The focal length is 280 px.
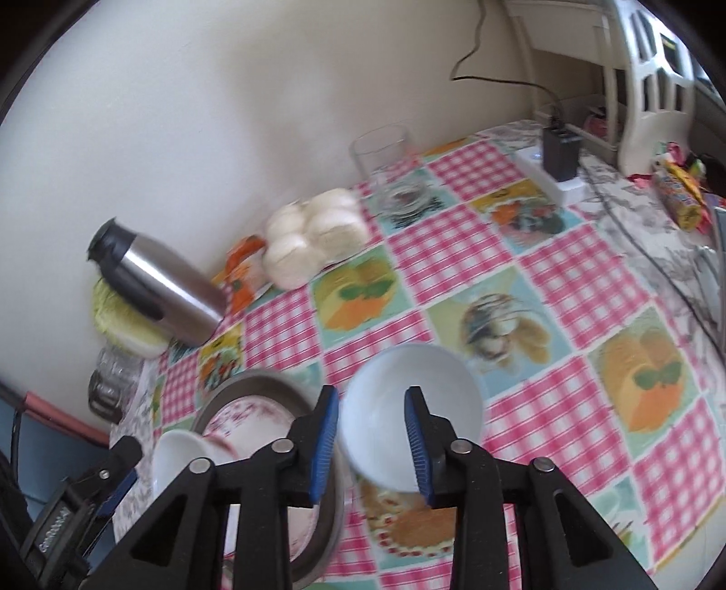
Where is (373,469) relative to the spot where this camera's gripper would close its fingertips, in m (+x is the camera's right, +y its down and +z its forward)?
(0.003, 0.077, 0.061)

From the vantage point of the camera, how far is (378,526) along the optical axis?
0.202 metres

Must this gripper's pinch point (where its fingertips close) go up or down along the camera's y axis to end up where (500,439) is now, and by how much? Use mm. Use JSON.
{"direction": "down", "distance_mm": 64}

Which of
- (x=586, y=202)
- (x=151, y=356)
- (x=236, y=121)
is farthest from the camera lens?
(x=151, y=356)

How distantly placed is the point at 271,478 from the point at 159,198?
0.569 metres

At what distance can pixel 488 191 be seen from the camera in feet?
1.112

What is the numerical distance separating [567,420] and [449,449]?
0.187 meters

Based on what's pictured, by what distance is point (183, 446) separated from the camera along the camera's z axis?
0.574 feet

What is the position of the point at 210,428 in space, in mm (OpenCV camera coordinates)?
(-180, 124, 265)

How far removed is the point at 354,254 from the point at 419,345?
20.3cm

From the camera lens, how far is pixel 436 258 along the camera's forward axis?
314 millimetres

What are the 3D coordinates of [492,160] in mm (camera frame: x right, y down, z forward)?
(201, -257, 363)

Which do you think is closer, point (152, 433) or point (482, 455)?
point (482, 455)

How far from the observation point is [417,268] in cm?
31.9

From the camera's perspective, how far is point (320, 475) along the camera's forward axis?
0.244ft

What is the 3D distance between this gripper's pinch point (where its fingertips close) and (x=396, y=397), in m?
0.108

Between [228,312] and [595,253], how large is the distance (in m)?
0.553

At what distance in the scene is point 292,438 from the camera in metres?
0.085

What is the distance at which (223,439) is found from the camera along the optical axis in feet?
0.885

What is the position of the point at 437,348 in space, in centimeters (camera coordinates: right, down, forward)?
(5.4, 2.2, 21.1)

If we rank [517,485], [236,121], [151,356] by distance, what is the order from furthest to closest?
[151,356] > [236,121] > [517,485]

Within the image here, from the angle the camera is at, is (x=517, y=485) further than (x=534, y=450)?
No

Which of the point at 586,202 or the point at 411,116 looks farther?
the point at 411,116

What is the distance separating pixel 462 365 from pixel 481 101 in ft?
1.786

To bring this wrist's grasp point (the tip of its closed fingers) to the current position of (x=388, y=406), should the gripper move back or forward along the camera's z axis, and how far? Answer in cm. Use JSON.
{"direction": "forward", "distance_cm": 10.0}

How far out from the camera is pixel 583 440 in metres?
0.166

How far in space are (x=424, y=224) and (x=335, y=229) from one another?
120 mm
